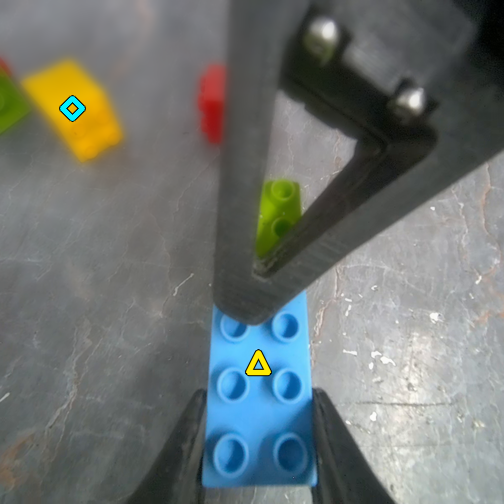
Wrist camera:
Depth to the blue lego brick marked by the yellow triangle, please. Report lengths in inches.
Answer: approx. 3 inches
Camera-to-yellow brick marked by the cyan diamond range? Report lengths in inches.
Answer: approx. 6 inches
